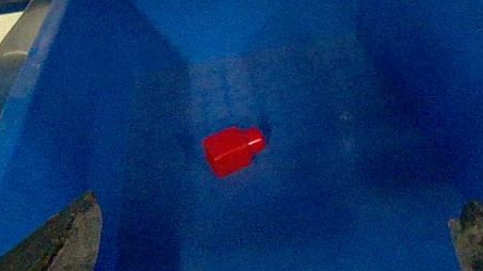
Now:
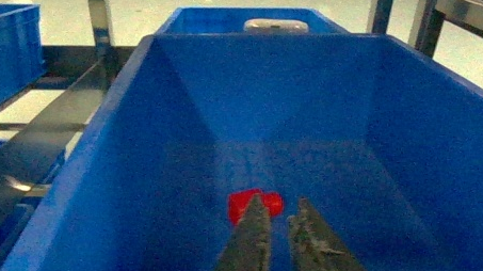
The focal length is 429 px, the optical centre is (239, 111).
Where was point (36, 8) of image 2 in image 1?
out of view
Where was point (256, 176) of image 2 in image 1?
[235, 101]
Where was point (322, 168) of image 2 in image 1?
[309, 79]
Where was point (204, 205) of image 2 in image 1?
[181, 148]
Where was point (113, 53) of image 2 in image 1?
out of view
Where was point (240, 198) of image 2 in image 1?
[216, 143]
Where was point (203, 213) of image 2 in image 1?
[180, 159]
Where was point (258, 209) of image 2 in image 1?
on the gripper
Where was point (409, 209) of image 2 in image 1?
[408, 121]
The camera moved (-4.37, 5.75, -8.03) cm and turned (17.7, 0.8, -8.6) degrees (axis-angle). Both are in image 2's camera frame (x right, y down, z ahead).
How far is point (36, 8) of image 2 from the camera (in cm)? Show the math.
Same point in image 1: out of view, so can't triangulate
Depth: about 98.2 cm
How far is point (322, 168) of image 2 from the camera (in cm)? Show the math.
Same point in image 1: (309, 79)
Lens distortion: small
With the camera's turn undone = (309, 79) rotated by (-17.7, -0.8, 8.6) degrees = (299, 224)
Disparity in y = 224 - 168 = 56 px
Pixels from centre = 224 - 111 = 113 px
Depth = (focal length * move down - pixels from centre * move ahead) / disparity = (429 * 5.75 - 113 * (-8.03)) / 56 = (2466.75 - (-907.39)) / 56 = 3374.14 / 56 = 60.3 cm
